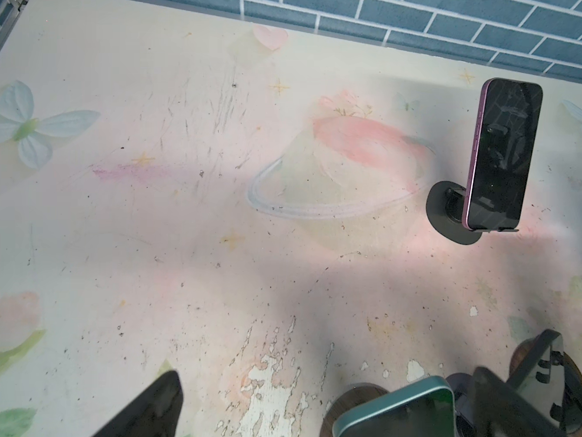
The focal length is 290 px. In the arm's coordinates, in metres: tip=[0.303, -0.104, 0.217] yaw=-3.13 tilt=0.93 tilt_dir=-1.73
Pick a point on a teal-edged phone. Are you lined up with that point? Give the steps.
Teal-edged phone: pixel (408, 419)
Spot straight below the gripper: (272, 370)
Gap right in the image: about 0.066 m
Gap up in the image: about -0.022 m
Image right, in the arm's axes = (cos(yaw), sin(yaw)) = (cos(-3.13), sin(-3.13)) = (-1.000, -0.012)
Image up, in the arm's axes = (-sin(yaw), cos(yaw)) = (0.012, -1.000)
Move = gap right * image right + gap up * image up = 0.066 * (-1.000, -0.012) + (-0.022) * (0.012, -1.000) = (-0.066, 0.021) m
Target = tip + move = (0.303, -0.104) + (-0.066, 0.021) = (0.237, -0.083) m
Distance to move = sqrt((-0.066)^2 + 0.021^2) = 0.069 m
Lined up (within 0.02 m)? 0.069 >= 0.02, so no
